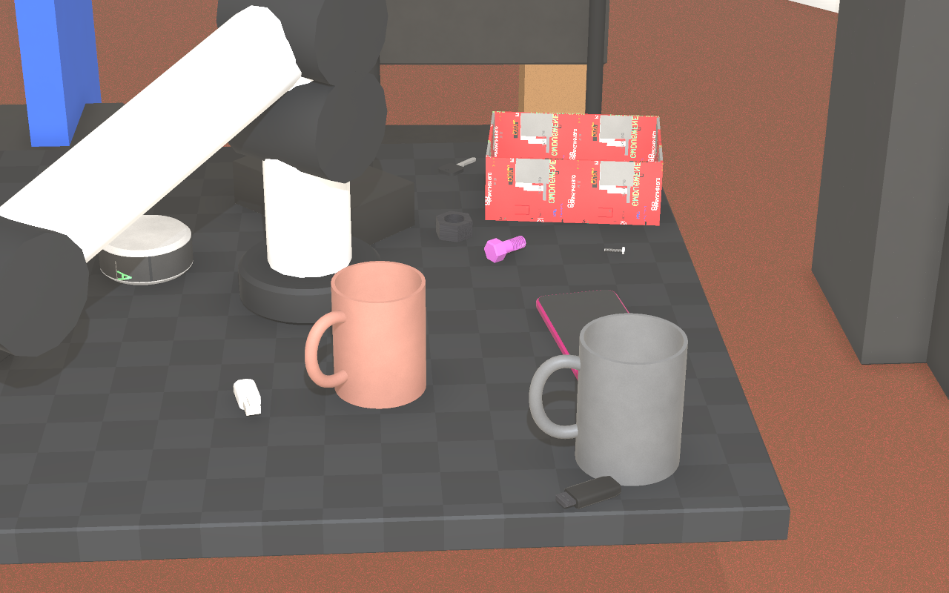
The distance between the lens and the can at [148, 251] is 5.1 feet.
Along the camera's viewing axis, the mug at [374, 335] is 4.5 feet out.
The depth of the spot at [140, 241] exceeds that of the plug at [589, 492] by 1.0 feet.
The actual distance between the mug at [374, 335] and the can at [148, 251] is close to 1.0 feet.
